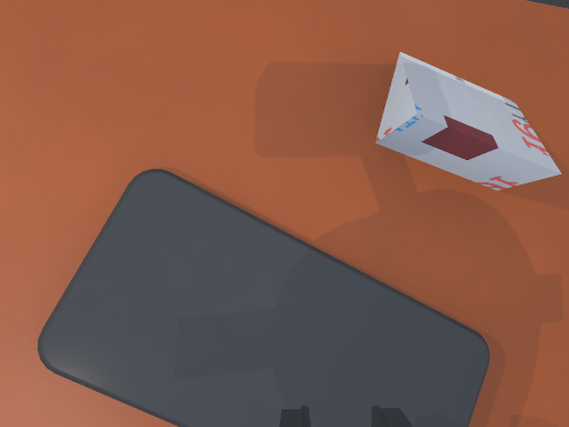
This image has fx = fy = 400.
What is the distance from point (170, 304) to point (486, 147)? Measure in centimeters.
11.8
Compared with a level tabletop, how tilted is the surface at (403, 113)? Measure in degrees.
90
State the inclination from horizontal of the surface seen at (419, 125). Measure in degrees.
90
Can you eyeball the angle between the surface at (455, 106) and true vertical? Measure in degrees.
54
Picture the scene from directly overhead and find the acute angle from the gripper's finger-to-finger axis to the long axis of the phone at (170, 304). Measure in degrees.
26
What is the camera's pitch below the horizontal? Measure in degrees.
75
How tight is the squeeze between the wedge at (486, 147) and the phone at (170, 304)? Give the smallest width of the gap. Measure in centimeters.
5.0
